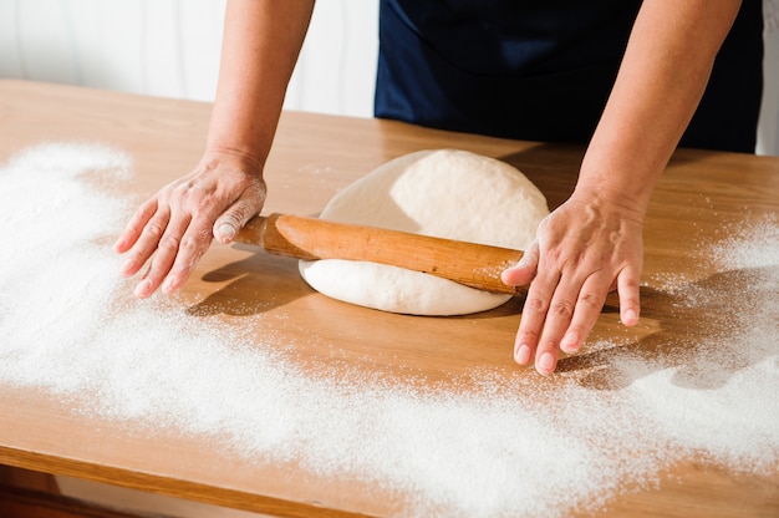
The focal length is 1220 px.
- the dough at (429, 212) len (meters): 0.27
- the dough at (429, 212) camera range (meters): 1.36
